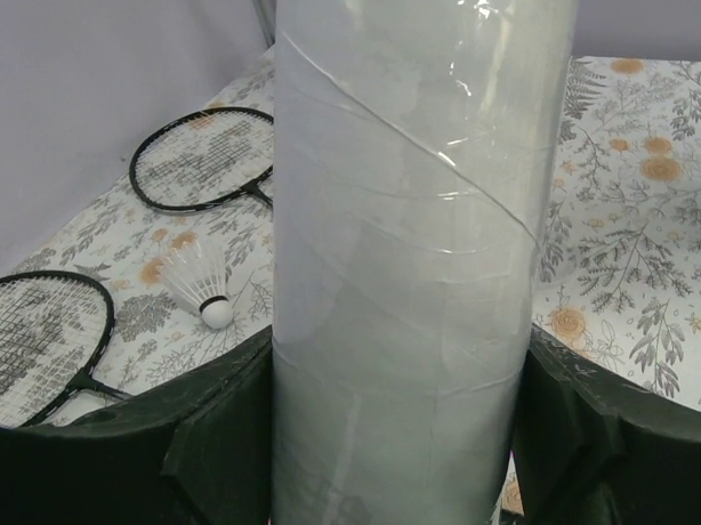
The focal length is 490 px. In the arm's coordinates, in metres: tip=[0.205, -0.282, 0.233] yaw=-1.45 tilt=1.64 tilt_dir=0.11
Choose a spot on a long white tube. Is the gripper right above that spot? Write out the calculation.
Long white tube: at (424, 67)
Where the gripper would land: (403, 328)
Gap right in the picture ~ 0.018 m
Gap up in the picture ~ -0.013 m, ignoring height (the point only appears above the landing spot because of the viewpoint)
Picture right, in the arm's axes = (cos(yaw), sin(yaw)) = (cos(-1.45), sin(-1.45)) = (0.121, -0.993)
Picture up, in the arm's axes = (-sin(yaw), cos(yaw)) = (0.993, 0.121)
Move = gap right * picture right + gap up * picture up = 0.018 * (0.121, -0.993) + (-0.013) * (0.993, 0.121) = (-0.011, -0.019) m
Target = tip + move = (0.205, -0.282) + (-0.011, -0.019) = (0.194, -0.301) m
Length of the move = sqrt((-0.011)**2 + (-0.019)**2) = 0.022 m
Lined up (within 0.02 m)? 0.022 >= 0.02, so no
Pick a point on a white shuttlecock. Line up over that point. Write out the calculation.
White shuttlecock: at (195, 264)
Where the gripper would land: (403, 328)
Gap right in the picture ~ -0.255 m
Gap up in the picture ~ 0.263 m
Picture right, in the arm's axes = (cos(yaw), sin(yaw)) = (cos(-1.45), sin(-1.45)) = (0.121, -0.993)
Picture up, in the arm's axes = (-sin(yaw), cos(yaw)) = (0.993, 0.121)
Move = gap right * picture right + gap up * picture up = -0.255 * (0.121, -0.993) + 0.263 * (0.993, 0.121) = (0.230, 0.285) m
Target = tip + move = (0.205, -0.282) + (0.230, 0.285) = (0.435, 0.003) m
Length of the move = sqrt(0.230**2 + 0.285**2) = 0.366 m
Lined up to begin with (within 0.02 m)? 0.366 >= 0.02, so no
